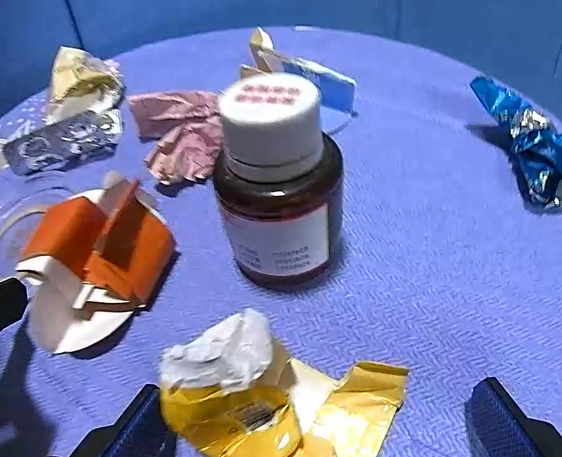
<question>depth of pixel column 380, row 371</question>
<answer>4.2 in</answer>
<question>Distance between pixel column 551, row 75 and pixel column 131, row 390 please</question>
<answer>30.9 in</answer>
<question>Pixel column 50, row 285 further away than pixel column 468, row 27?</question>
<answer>no</answer>
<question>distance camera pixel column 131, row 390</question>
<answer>4.8 in</answer>
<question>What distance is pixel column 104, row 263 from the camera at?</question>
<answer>5.2 in</answer>
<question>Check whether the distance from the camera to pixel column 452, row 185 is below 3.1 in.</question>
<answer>no</answer>
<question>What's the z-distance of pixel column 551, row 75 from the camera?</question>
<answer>22.0 in</answer>
